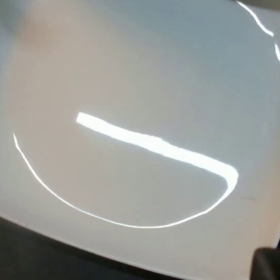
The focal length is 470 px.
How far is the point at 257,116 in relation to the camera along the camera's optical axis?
0.357 metres

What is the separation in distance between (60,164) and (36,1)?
0.416 ft

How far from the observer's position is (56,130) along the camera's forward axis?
13.29 inches

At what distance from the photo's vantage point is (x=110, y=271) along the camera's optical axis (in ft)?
1.050

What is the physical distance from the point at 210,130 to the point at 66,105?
0.353 ft

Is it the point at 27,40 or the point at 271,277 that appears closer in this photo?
the point at 271,277

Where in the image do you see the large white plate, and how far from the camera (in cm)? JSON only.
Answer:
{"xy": [133, 121], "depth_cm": 34.6}

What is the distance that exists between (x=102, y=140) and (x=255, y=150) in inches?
4.41

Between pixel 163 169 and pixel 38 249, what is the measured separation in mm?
105

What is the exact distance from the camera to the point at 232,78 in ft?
1.186

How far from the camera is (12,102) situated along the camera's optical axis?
1.108ft

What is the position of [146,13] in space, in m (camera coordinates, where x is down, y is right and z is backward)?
(-0.097, 0.005, -0.366)

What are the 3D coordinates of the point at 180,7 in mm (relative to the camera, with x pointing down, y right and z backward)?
(-102, 31, -371)

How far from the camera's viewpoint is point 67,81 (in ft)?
1.138

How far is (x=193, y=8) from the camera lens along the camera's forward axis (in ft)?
1.219

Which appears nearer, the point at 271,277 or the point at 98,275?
the point at 271,277

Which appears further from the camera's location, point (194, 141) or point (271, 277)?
point (194, 141)

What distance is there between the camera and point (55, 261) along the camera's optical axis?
1.041 ft
